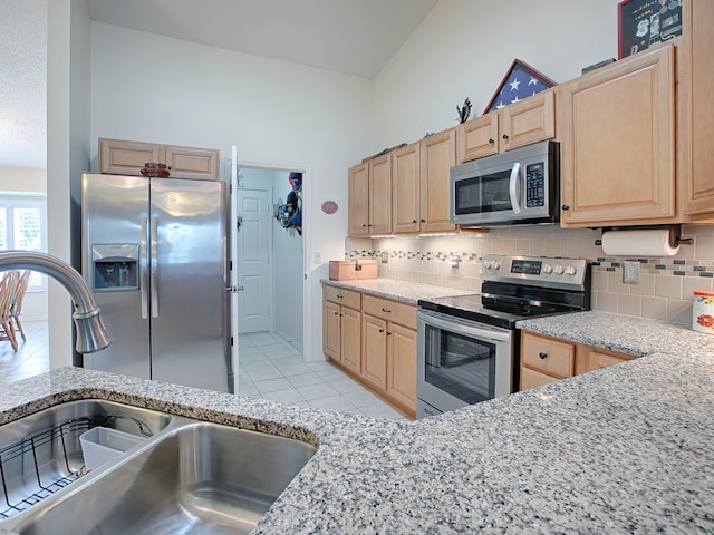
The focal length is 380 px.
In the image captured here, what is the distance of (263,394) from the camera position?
320cm

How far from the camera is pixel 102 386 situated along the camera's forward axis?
99cm

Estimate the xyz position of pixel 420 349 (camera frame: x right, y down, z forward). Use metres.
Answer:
(0.42, 0.54, 2.51)

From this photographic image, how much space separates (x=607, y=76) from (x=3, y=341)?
7259mm

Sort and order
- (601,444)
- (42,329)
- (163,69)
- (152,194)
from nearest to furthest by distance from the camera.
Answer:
1. (601,444)
2. (152,194)
3. (163,69)
4. (42,329)

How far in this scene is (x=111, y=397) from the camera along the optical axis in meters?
0.96

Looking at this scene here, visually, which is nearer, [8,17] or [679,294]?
[679,294]

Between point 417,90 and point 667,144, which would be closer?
point 667,144

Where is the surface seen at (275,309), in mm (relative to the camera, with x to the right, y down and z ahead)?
(-1195, 610, 5559)

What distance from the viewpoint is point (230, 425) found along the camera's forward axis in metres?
0.82

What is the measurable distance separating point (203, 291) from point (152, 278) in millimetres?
352

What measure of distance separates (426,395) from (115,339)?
214cm

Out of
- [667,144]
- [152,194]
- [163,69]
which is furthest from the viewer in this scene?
[163,69]

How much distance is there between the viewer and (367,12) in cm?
336

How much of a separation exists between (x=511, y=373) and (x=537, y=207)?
0.90m

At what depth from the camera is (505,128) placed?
231 cm

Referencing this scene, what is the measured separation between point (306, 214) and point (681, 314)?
3.15m

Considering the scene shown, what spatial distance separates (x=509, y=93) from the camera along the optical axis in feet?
8.38

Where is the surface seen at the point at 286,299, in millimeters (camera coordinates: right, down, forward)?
(-946, 425, 5094)

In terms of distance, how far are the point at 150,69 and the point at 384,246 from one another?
2693 millimetres

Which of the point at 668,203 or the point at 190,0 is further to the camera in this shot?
the point at 190,0

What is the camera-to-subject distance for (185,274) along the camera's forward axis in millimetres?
2775

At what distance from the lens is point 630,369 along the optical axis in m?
1.06
